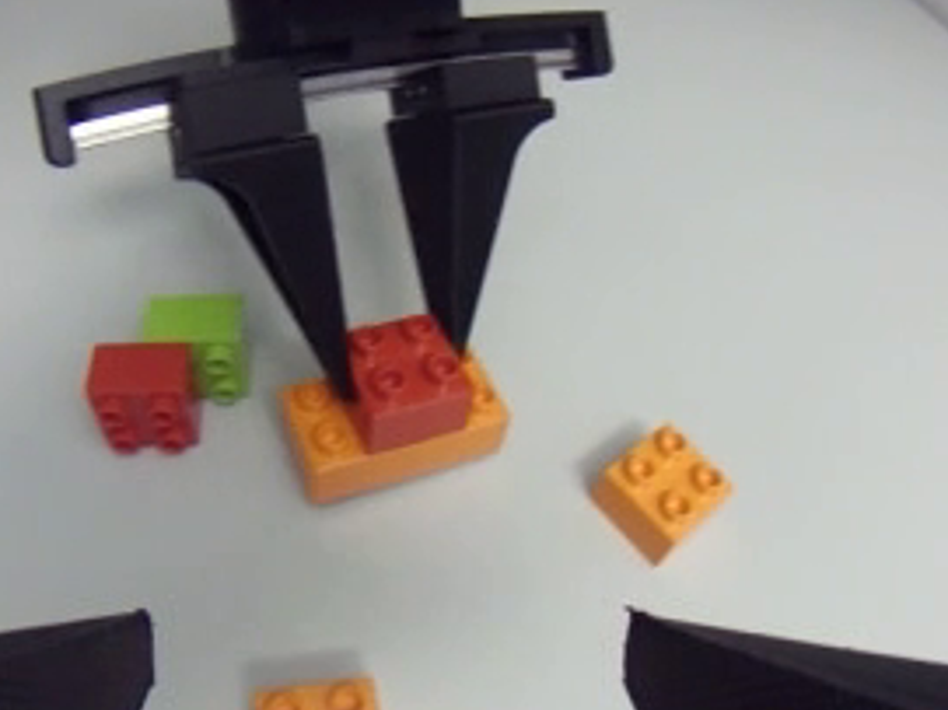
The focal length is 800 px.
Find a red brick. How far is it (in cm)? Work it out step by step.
Position in the image: (411, 382)
Edges: (392, 323), (421, 439)
Size in pixels = sqrt((421 - 392)^2 + (439 - 323)^2) = 120 px
Actual size ≈ 3.4 cm
Distance = focal length * actual size / size in pixels = 800 * 3.4 / 120 = 22.7 cm
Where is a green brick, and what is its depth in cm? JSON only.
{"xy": [194, 316], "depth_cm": 24.2}
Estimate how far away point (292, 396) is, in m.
0.234
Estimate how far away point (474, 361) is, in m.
0.245
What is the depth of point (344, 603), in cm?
22.8
